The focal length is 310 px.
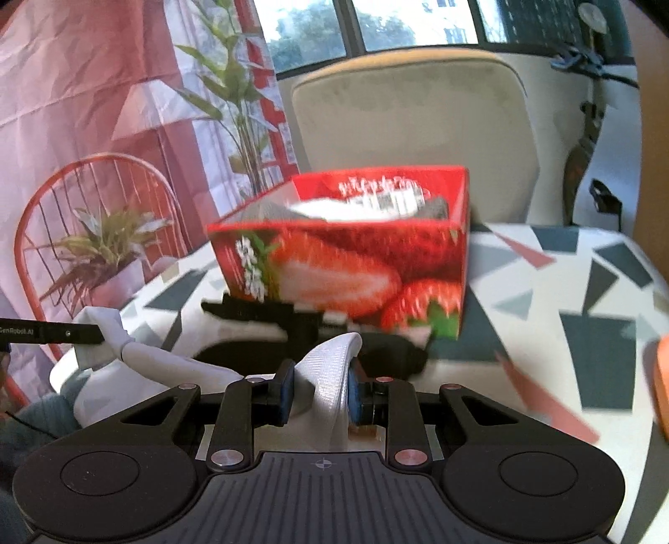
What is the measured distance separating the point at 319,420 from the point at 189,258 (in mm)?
641

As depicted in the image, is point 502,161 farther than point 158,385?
Yes

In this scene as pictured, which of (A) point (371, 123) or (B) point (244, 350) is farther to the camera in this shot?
(A) point (371, 123)

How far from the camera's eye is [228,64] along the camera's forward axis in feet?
2.258

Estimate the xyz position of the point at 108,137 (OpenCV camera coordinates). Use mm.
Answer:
(-432, -316, 472)

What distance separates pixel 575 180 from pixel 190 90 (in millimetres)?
1611

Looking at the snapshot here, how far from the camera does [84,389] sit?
0.349 metres

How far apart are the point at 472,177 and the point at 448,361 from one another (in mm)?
360

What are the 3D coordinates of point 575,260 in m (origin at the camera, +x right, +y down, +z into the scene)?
(0.391, -0.050, 0.356)

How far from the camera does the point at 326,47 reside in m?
1.436

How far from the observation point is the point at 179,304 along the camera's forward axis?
0.496 metres

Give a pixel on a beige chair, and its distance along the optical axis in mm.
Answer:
[414,117], 425 mm

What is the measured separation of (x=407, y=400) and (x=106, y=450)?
0.254 feet

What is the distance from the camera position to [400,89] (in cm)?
39.3

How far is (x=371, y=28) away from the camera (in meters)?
1.283

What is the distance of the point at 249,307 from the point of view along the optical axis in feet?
1.273

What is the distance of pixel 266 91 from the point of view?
840 mm

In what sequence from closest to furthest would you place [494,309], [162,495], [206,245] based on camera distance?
[162,495]
[494,309]
[206,245]
